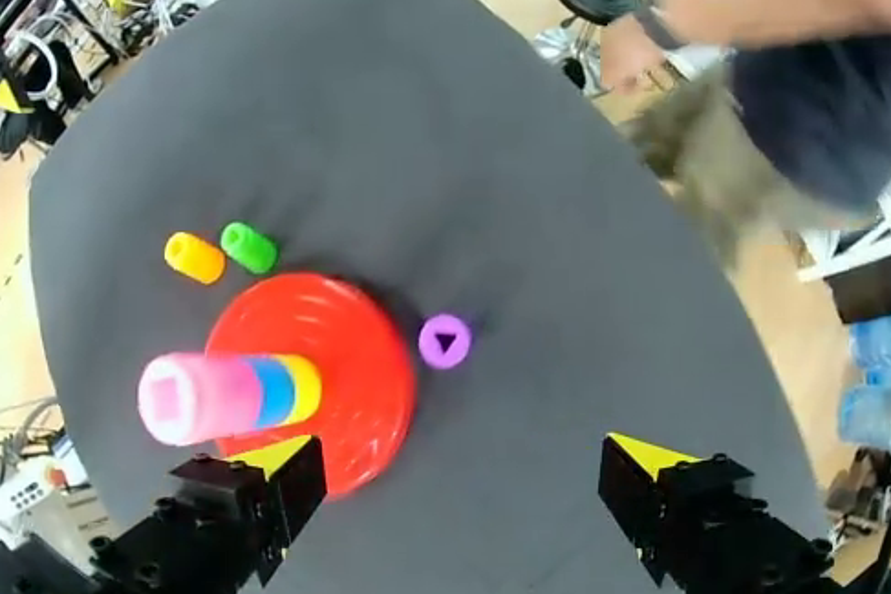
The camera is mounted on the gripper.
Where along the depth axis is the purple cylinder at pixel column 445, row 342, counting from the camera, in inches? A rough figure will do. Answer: 10 in.
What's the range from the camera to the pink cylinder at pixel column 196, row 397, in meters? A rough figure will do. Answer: 0.11 m.
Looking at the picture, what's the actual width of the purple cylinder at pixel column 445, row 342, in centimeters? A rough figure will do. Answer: 3 cm.
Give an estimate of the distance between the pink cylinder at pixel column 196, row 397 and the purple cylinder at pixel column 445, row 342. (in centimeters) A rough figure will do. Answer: 16 cm.
